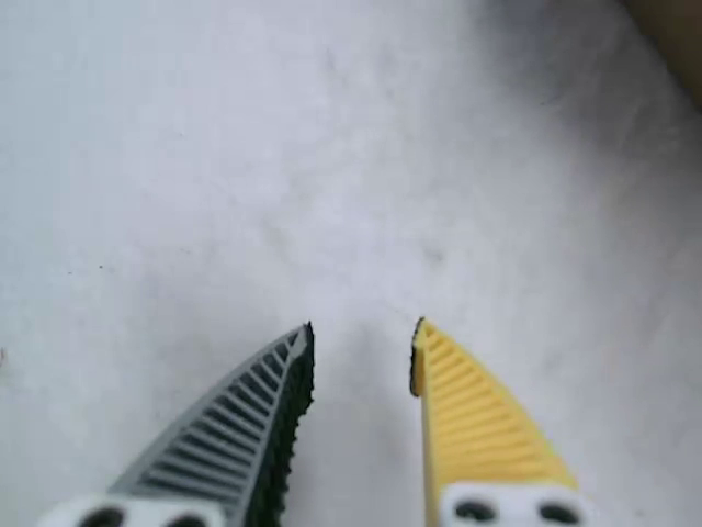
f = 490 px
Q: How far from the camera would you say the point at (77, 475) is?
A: 22.5 centimeters
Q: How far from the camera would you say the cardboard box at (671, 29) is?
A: 15.6 centimeters
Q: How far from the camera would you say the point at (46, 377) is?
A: 24.3 centimeters
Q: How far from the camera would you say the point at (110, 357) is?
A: 23.1 centimeters
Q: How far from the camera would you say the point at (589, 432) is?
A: 15.5 centimeters
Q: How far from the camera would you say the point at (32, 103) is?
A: 29.5 centimeters
